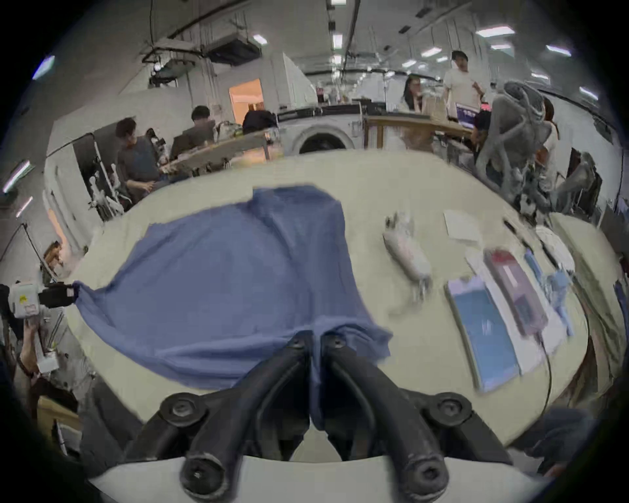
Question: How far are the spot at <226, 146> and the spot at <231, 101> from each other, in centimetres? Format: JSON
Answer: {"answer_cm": 571.5}

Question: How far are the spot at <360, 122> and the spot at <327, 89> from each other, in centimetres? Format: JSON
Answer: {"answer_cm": 38.7}

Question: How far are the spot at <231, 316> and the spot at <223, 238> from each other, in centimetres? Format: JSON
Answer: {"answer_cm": 19.6}

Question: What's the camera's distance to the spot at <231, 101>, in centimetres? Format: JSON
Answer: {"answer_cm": 433.1}

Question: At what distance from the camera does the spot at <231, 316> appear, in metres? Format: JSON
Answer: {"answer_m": 0.229}

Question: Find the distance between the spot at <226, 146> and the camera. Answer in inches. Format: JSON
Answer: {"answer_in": 40.3}

